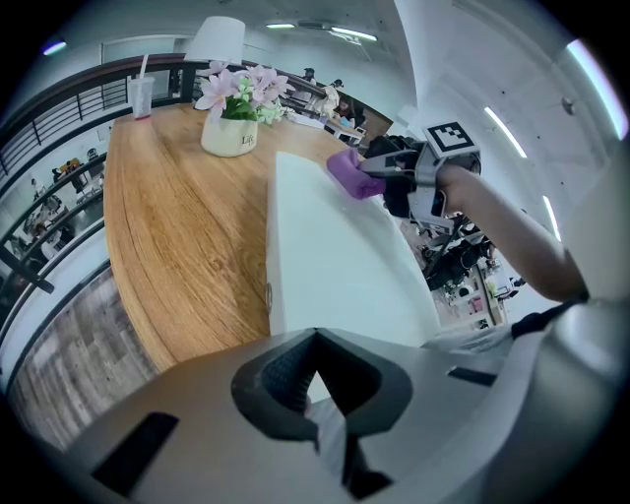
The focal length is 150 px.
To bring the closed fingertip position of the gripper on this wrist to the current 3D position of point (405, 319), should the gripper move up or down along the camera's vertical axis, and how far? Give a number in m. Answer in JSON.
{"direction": "down", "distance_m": 0.027}

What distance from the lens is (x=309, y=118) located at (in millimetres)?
673

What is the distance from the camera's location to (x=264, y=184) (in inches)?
10.16

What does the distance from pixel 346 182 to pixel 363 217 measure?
0.239ft

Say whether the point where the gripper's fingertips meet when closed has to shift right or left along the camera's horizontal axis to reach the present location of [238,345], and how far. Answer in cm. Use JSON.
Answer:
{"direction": "left", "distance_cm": 8.4}

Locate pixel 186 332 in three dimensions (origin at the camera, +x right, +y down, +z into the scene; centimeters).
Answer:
(-12.5, 7.6, 10.8)

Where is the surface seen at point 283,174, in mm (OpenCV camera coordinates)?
(-44, -112, 192)

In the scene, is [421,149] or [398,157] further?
[398,157]

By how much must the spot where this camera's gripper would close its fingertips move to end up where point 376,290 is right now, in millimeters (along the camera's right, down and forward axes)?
(63, -12, 48)

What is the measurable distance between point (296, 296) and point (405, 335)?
0.459ft

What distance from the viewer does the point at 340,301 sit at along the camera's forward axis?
0.453 feet

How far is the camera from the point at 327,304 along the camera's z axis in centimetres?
13.3

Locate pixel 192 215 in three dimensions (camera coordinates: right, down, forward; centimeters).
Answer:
(-16.8, -5.4, 16.8)

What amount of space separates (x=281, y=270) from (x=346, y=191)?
192 millimetres

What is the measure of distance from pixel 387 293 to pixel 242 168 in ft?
1.087

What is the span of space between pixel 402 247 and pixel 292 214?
0.193 meters

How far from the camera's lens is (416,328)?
159 mm

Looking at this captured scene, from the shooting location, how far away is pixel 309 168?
231mm

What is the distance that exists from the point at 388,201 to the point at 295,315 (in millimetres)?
252

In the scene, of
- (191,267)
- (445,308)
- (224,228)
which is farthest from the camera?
(445,308)

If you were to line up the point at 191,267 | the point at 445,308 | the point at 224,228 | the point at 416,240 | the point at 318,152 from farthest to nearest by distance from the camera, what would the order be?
the point at 416,240 > the point at 445,308 > the point at 318,152 > the point at 224,228 > the point at 191,267

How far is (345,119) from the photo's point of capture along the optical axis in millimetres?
1499

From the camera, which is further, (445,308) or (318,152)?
(445,308)

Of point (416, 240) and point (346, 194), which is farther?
point (416, 240)

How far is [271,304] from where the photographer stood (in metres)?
0.132

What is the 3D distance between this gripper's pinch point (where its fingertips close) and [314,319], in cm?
1.7

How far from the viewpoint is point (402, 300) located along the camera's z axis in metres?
0.170
